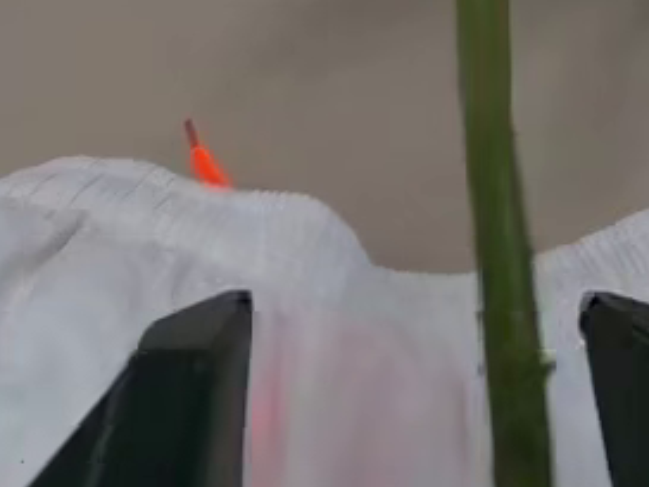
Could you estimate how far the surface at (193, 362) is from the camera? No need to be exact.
approx. 8cm
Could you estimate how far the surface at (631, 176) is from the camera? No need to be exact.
approx. 31cm
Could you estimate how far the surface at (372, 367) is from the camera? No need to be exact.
approx. 23cm
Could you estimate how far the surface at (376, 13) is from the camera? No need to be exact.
approx. 35cm
